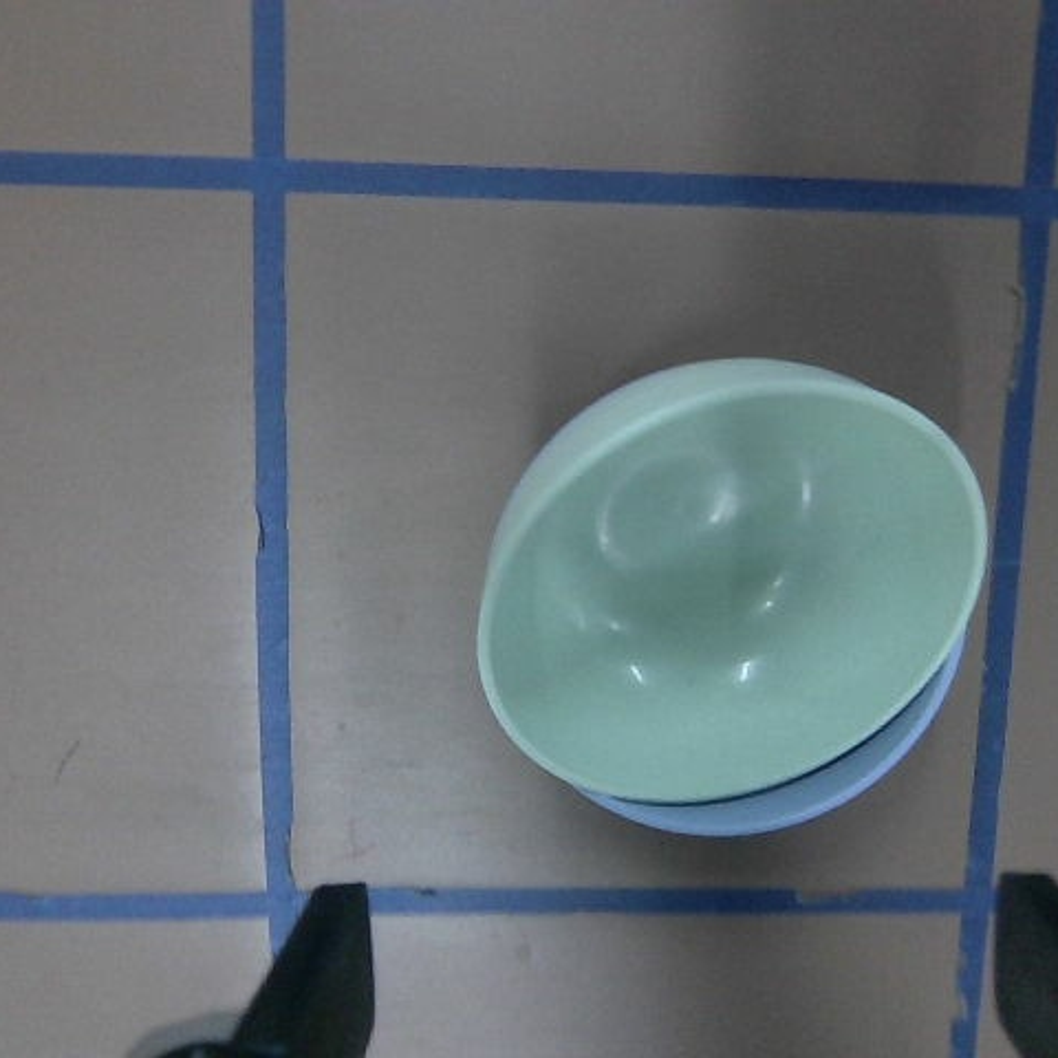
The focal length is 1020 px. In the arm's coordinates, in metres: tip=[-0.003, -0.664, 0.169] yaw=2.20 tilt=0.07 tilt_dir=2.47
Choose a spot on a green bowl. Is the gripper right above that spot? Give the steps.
Green bowl: pixel (739, 556)
Spot straight below the gripper: (606, 671)
Gap right in the picture ≈ 0.044 m
Gap up in the picture ≈ 0.033 m
Picture right, in the arm's axes = (cos(yaw), sin(yaw)) = (cos(2.20), sin(2.20)) = (-0.589, 0.808)
Picture up, in the arm's axes = (-sin(yaw), cos(yaw)) = (-0.808, -0.589)
Move = gap right × picture right + gap up × picture up = 0.044 × (-0.589, 0.808) + 0.033 × (-0.808, -0.589) = (-0.053, 0.016) m
Target = tip + move = (-0.003, -0.664) + (-0.053, 0.016) = (-0.056, -0.648) m
Length of the move = √((-0.053)² + 0.016²) = 0.055 m
Lined up (within 0.02 m)? 0.055 ≥ 0.02, so no
